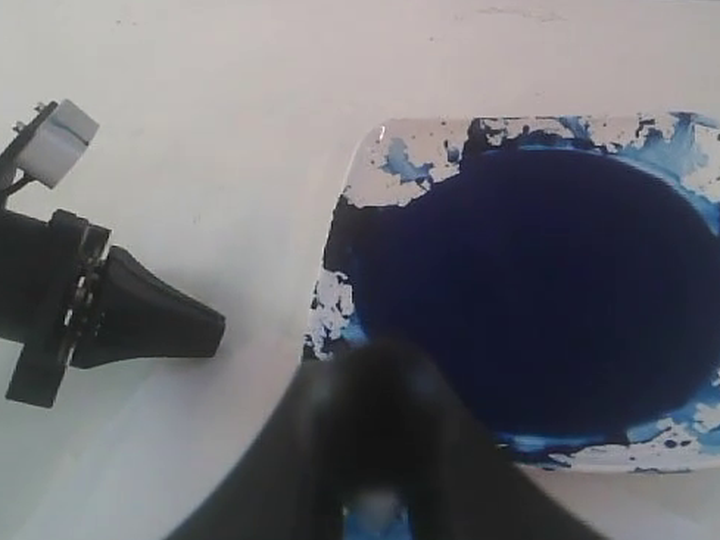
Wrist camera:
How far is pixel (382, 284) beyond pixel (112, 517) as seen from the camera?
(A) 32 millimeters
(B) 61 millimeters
B
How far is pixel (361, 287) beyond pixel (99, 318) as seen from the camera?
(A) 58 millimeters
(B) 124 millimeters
A
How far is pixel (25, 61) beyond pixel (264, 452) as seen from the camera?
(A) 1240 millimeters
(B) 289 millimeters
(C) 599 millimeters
C
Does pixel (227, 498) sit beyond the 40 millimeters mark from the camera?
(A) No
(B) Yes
B
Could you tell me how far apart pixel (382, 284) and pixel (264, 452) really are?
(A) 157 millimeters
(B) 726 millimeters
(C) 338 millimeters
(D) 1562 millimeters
C
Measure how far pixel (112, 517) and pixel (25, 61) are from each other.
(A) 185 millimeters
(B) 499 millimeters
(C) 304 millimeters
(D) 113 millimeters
B
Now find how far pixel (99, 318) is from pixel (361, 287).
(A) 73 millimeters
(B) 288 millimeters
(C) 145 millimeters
C
